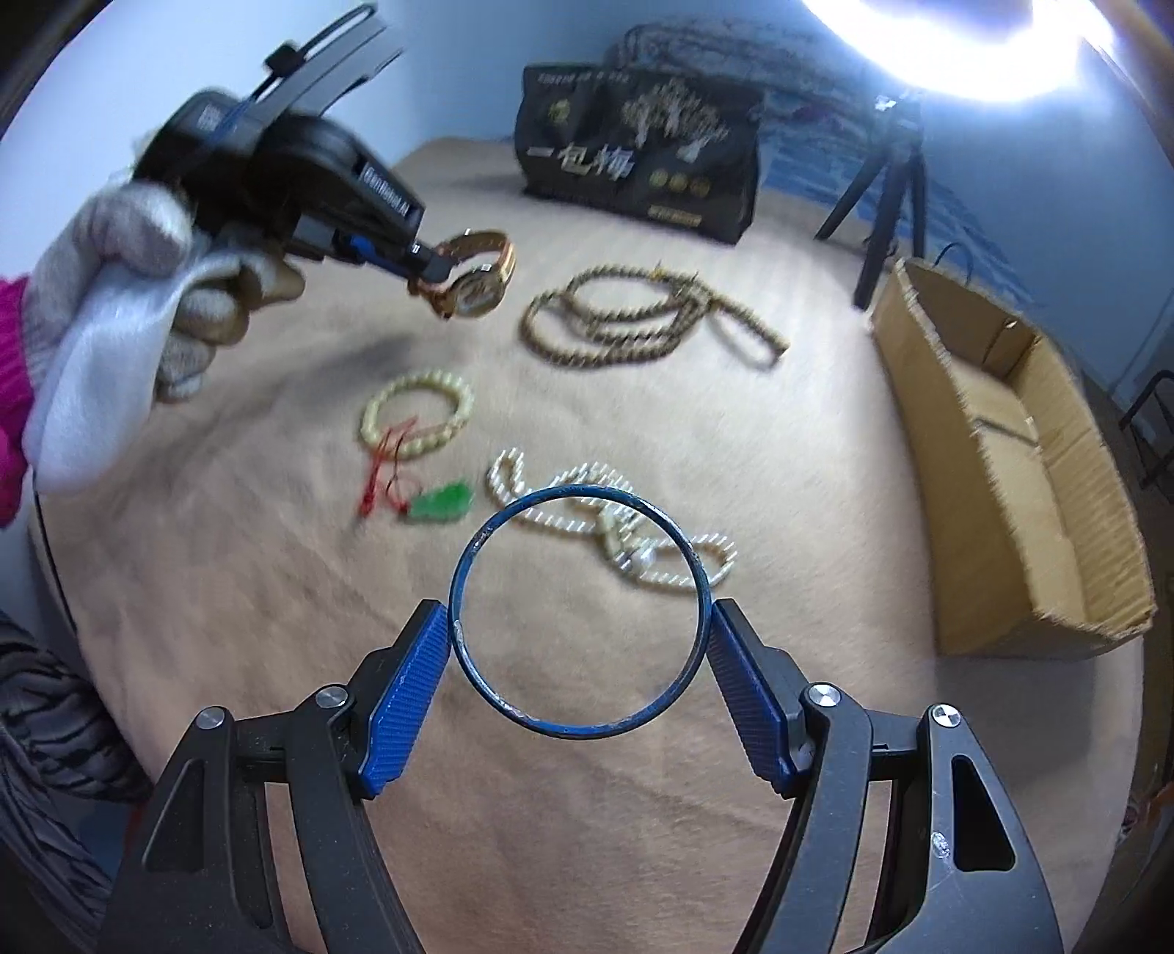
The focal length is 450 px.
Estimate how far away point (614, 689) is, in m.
0.151
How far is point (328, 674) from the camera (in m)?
0.153
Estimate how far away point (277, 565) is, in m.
0.178
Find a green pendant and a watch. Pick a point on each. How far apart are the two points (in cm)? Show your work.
Green pendant: at (441, 507), depth: about 19.3 cm
Watch: at (478, 283), depth: about 21.2 cm
Gap across the image: about 11.4 cm
Depth gap = 21.2 - 19.3 = 1.9 cm
Distance = sqrt(gap across the image^2 + depth gap^2) = sqrt(11.4^2 + 1.9^2) = 11.6 cm
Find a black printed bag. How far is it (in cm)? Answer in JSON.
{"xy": [639, 162], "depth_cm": 31.6}
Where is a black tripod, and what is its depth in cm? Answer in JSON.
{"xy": [888, 199], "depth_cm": 24.2}
